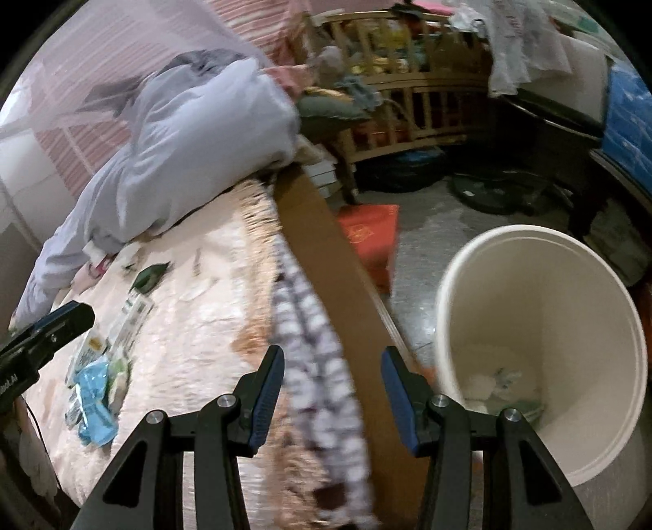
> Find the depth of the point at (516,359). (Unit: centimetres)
29.7 centimetres.
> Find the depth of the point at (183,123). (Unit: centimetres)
26.6 centimetres.
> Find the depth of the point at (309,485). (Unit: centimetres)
12.2 centimetres.
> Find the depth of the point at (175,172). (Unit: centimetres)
28.9 centimetres.
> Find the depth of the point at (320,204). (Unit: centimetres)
32.7 centimetres.
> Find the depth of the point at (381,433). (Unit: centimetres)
14.1 centimetres.
